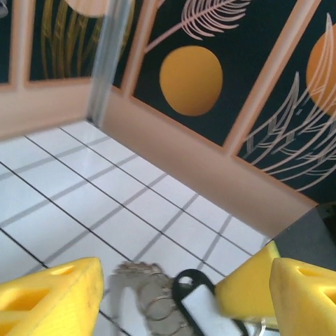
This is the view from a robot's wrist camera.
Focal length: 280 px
from the fingertips, is the white label at pixel 201,308 under 3 cm away
No
